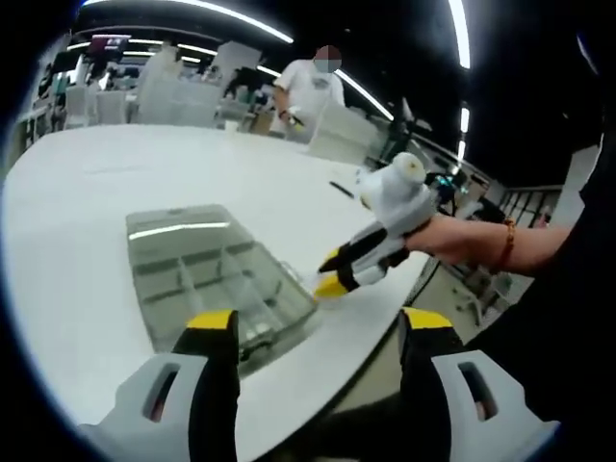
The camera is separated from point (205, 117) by 38 inches.
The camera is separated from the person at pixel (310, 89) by 53 inches.
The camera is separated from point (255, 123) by 147 inches.
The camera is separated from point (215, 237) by 10 inches.
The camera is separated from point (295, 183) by 25 inches.
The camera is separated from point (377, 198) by 8 inches.
